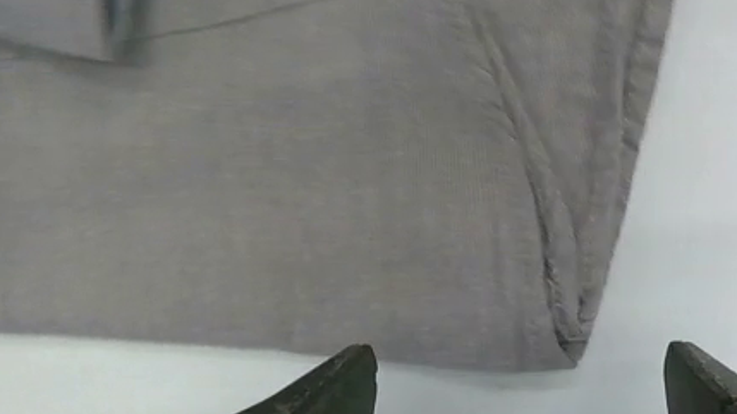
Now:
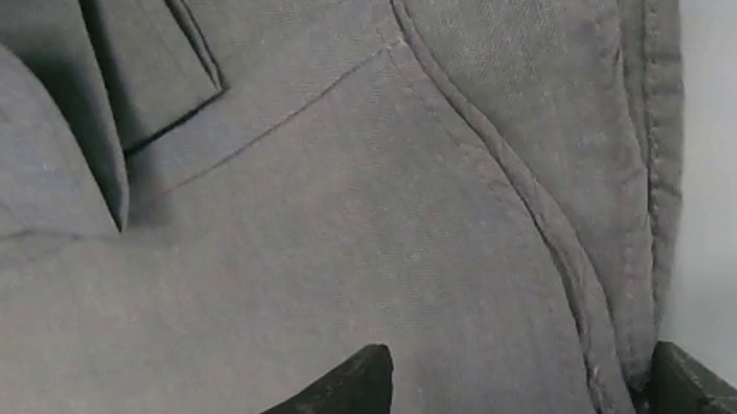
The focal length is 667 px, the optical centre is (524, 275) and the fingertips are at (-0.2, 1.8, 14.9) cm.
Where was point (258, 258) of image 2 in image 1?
[238, 122]
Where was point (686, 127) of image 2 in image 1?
[653, 100]
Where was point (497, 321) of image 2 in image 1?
[461, 223]
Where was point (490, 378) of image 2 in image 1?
[444, 271]
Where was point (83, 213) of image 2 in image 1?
[66, 30]
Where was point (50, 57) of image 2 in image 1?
out of view
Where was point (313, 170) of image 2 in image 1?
[322, 53]
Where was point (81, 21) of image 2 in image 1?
out of view
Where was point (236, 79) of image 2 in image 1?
out of view
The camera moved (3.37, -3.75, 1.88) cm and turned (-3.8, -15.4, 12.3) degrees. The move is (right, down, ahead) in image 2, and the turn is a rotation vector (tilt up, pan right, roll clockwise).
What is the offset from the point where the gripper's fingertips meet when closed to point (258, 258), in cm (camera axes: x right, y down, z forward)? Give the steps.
In image 1: (238, 122)
Lens distortion: small
Corrected for the turn = (238, 122) rotated by (3.8, 15.4, -12.3) degrees = (401, 131)
Disparity in x = 401 - 258 = 143 px
Pixels from centre = 401 - 524 = -123 px
Depth = (focal length × move right - pixels from centre × move ahead) / disparity = (667 × 3.37 - (-123) × 1.88) / 143 = (2247.79 - (-231.24)) / 143 = 2479.03 / 143 = 17.3 cm
Right of the camera = (x - centre x) × depth / focal length = (258 - 524) × 17.3 / 667 = -6.9 cm
Down from the camera = (y - centre y) × depth / focal length = (258 - 275) × 17.3 / 667 = -0.4 cm
From the fingertips = (right, down, depth) - fingertips = (-6.9, -0.4, 17.3) - (-0.2, 1.8, 14.9) = (-6.7, -2.2, 2.4) cm
If I closed now, would that point be between the fingertips? no
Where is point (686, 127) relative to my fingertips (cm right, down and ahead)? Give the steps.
In image 1: (653, 100)
Lens distortion: small
Corrected for the turn = (653, 100) rotated by (3.8, 15.4, -12.3) degrees = (806, -13)
Disparity in y = -13 - 127 = -140 px
Pixels from centre = -13 - 275 = -288 px
Depth = (focal length × move down - pixels from centre × move ahead) / disparity = (667 × (-3.75) - (-288) × 1.88) / (-140) = (-2501.25 - (-541.44)) / (-140) = -1959.81 / (-140) = 14.0 cm
Right of the camera = (x - centre x) × depth / focal length = (686 - 524) × 14.0 / 667 = 3.4 cm
Down from the camera = (y - centre y) × depth / focal length = (127 - 275) × 14.0 / 667 = -3.1 cm
From the fingertips = (right, down, depth) - fingertips = (3.4, -3.1, 14.0) - (-0.2, 1.8, 14.9) = (3.6, -4.9, -0.9) cm
If I closed now, would that point be between the fingertips? no
